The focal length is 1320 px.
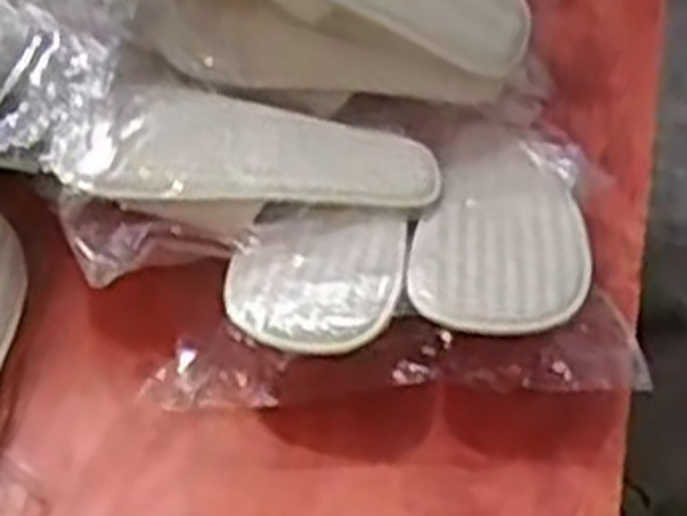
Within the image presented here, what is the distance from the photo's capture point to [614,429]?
2.311ft

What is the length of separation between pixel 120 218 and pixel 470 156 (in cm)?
22.6

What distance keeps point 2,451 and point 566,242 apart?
343mm

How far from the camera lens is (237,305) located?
28.95 inches

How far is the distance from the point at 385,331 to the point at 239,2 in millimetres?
262

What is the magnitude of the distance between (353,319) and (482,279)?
0.255ft

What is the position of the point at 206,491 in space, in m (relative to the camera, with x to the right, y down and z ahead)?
(-0.074, 0.126, 0.703)

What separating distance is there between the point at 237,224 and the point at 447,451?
181 mm

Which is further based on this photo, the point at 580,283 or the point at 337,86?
the point at 337,86

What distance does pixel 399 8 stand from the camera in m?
0.828

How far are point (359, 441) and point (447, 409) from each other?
5.1cm

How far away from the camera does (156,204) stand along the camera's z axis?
76.9cm

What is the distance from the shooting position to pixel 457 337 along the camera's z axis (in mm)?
706

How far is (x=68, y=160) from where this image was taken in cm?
76.1

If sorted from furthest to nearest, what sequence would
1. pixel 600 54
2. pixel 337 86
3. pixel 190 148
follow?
pixel 600 54 > pixel 337 86 > pixel 190 148

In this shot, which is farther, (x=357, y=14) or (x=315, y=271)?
(x=357, y=14)

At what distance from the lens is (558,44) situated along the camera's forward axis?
3.418 feet

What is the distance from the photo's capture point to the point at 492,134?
86.4 cm

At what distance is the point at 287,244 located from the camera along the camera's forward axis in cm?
75.7

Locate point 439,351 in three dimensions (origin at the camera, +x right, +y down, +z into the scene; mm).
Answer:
(51, 50, 706)

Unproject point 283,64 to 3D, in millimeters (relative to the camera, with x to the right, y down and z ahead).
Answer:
(-40, -129, 892)

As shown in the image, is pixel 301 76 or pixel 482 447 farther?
pixel 301 76

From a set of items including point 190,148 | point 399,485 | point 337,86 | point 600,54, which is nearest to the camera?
point 399,485
